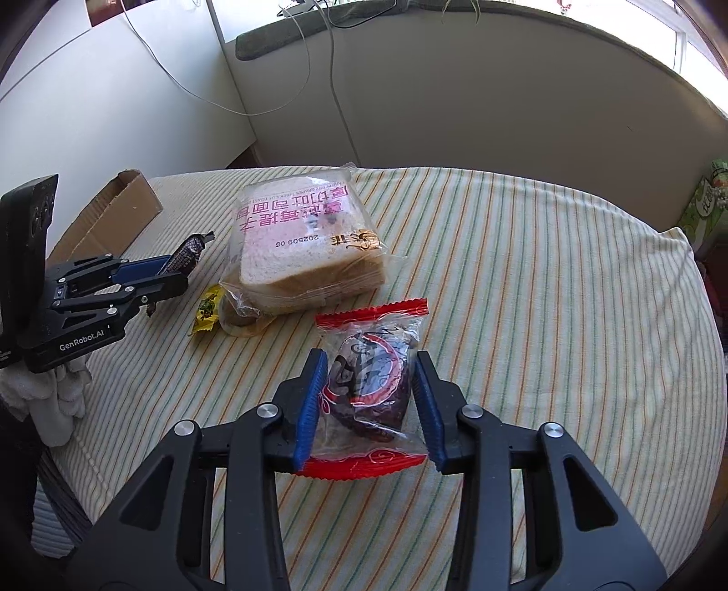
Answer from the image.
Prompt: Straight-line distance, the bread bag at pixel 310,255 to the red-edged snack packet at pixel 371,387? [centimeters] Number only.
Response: 7.1

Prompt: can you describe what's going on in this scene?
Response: a gripper's two dark jaws are on either side of a clear packet with red ends, over a table covered in a striped cloth. behind it there's a bag of sliced bread and a few small wrapped items, with a cardboard box off to the left. another black gripper reaches in from the left, with a gloved hand just below it.

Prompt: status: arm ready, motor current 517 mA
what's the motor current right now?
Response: 517 mA

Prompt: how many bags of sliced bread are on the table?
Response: just one

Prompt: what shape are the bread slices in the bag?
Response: roughly square

